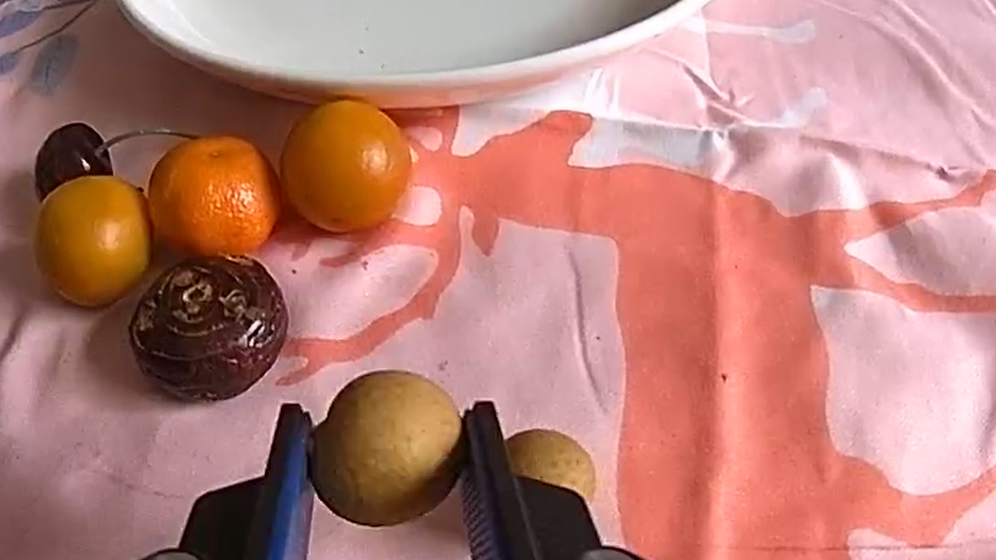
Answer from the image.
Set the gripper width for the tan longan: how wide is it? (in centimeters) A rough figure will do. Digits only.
2
